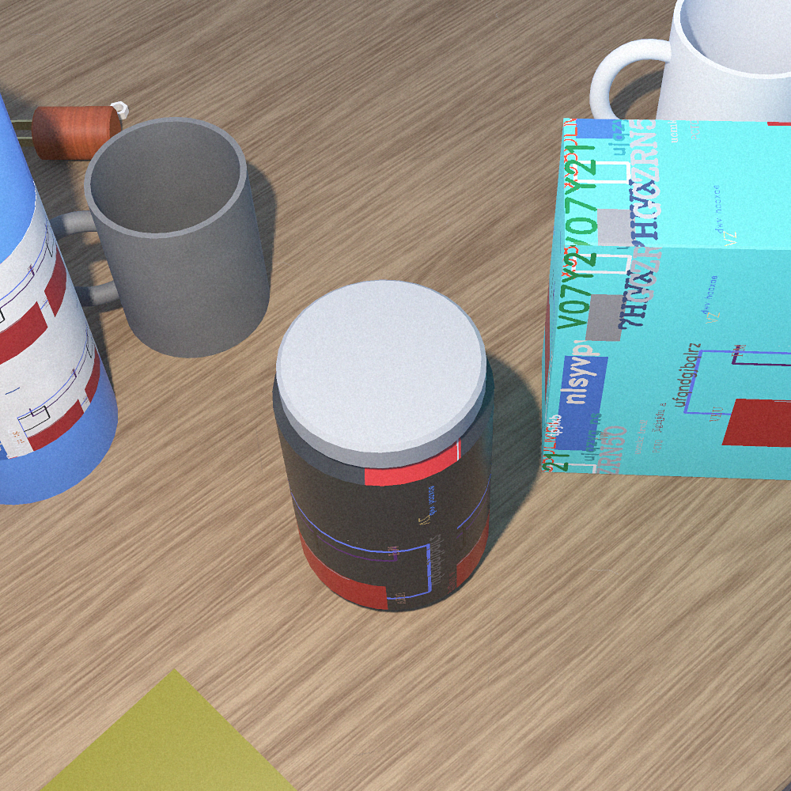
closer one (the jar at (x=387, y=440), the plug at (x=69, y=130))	jar
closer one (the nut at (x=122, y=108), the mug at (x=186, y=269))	mug
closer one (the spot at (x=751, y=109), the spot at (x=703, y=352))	spot at (x=703, y=352)
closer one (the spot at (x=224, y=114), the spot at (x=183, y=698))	spot at (x=183, y=698)
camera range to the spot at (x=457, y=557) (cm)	57.1
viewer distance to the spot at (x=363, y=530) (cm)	53.2
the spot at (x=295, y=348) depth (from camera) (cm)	51.2
